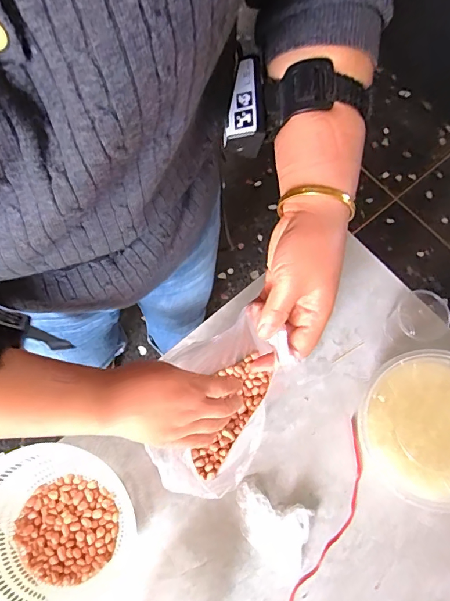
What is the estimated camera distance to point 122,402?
347 mm

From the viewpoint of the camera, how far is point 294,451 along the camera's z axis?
0.55 metres

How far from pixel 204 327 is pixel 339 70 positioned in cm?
39.4

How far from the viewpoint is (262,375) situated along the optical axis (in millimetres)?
557

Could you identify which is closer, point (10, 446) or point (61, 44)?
point (61, 44)

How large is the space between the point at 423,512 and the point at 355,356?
0.23 metres

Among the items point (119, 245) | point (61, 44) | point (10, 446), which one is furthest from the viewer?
point (10, 446)

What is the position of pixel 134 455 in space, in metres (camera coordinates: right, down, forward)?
(-0.129, 0.221, 0.552)

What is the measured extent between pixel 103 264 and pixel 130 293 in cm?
4.9

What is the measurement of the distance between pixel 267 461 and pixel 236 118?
43.2 cm

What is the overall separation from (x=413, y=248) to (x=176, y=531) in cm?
110.9

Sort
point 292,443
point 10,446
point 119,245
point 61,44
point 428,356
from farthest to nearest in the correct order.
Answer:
1. point 10,446
2. point 292,443
3. point 428,356
4. point 119,245
5. point 61,44

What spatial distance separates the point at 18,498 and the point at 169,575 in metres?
0.23

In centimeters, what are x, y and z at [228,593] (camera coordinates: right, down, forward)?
(0.4, 38.5, 49.1)

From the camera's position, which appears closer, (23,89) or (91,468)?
(23,89)

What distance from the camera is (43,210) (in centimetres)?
22.3

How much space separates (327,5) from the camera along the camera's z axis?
307 millimetres

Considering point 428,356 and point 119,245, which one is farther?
point 428,356

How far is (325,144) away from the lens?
1.007ft

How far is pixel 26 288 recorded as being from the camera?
356 millimetres

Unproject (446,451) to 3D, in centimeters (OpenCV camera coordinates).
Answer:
(26.5, 18.2, 46.5)

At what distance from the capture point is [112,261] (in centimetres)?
36.2

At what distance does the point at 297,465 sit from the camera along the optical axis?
544 millimetres
